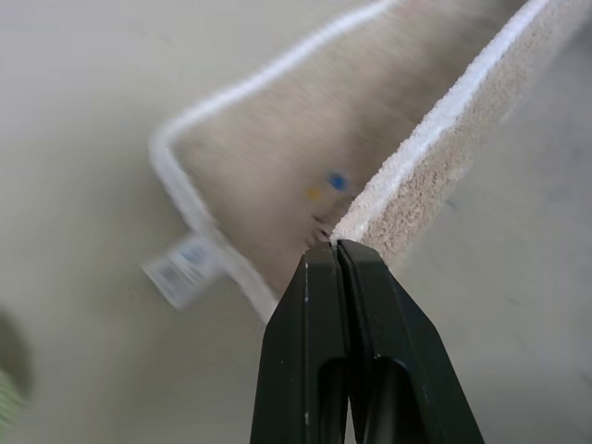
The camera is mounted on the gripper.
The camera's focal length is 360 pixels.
Would you mind estimating how wide the small white tag near 190,267 is? (Unit: cm)
=> 3.2 centimeters.
